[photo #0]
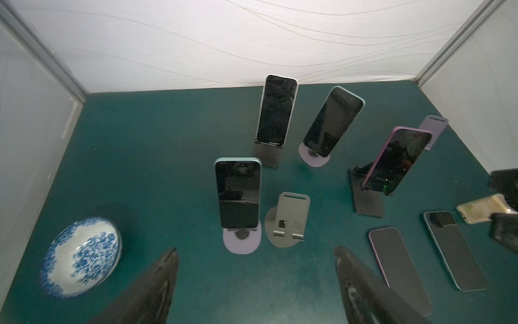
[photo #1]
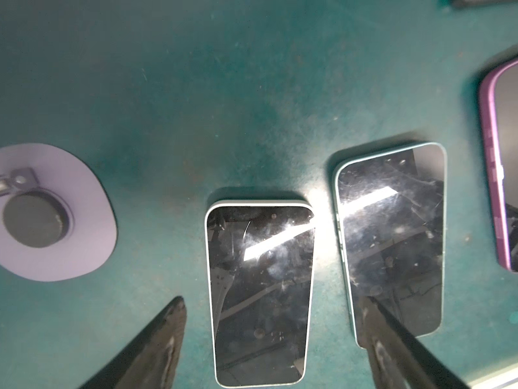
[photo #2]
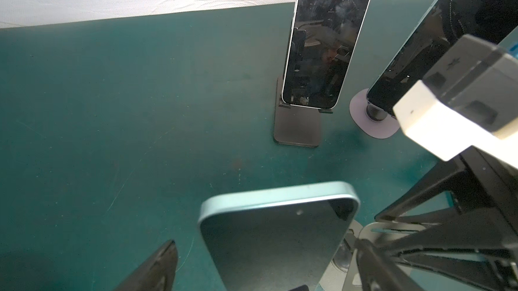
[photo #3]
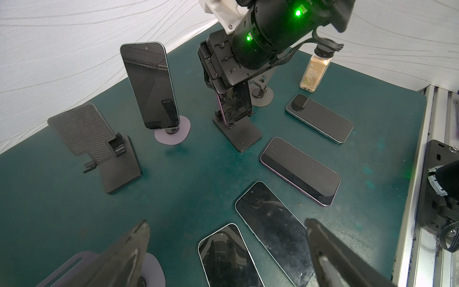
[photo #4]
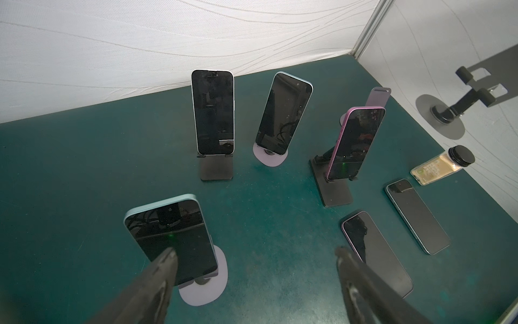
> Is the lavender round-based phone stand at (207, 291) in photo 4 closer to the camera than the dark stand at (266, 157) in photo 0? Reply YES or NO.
YES.
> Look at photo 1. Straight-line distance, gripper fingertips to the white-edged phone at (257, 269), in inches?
2.4
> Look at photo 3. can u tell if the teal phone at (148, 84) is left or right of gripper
left
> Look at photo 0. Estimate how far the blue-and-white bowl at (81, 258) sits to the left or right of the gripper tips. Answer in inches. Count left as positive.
12.9
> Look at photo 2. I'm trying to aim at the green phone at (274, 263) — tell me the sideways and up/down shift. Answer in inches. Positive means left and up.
(-0.2, -1.0)
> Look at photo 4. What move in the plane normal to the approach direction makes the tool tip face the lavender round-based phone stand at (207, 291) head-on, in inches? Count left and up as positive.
(3.1, -9.4)
